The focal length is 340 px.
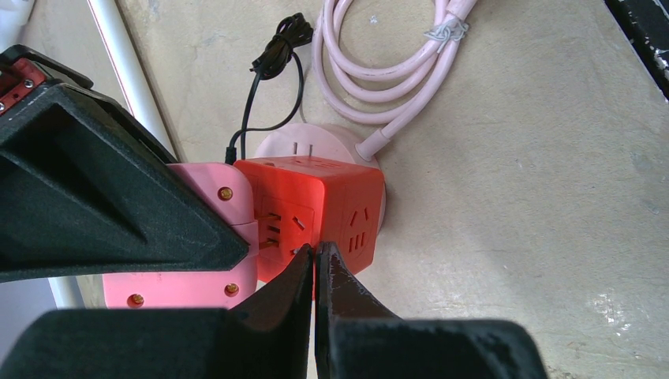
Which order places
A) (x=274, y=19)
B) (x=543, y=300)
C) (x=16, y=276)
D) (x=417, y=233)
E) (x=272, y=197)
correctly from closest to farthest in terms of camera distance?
(x=16, y=276) → (x=272, y=197) → (x=543, y=300) → (x=417, y=233) → (x=274, y=19)

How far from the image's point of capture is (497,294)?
0.635ft

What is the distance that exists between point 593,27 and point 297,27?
16.9 cm

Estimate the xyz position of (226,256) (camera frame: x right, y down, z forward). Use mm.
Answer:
(-44, 25, 130)

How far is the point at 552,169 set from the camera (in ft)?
0.56

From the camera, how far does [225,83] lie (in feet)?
0.97

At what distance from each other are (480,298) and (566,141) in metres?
0.10

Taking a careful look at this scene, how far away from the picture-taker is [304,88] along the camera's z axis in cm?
25.0

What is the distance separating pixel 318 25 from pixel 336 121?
6.8 centimetres

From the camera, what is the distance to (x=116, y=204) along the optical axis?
11.6 cm

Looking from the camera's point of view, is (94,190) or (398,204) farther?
(398,204)

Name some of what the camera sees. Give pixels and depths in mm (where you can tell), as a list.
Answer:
- thin black cord (273,62)
- red cube socket (332,205): 146 mm
- coiled pink cable (379,72)

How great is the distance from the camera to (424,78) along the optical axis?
0.20m

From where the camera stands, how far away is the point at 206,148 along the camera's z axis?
320 mm

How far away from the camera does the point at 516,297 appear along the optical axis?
0.19 metres

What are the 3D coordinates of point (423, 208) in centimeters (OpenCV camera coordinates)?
(5.2, 1.0, 21.2)

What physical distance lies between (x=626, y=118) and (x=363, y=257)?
14.2cm

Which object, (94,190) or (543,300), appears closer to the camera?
(94,190)
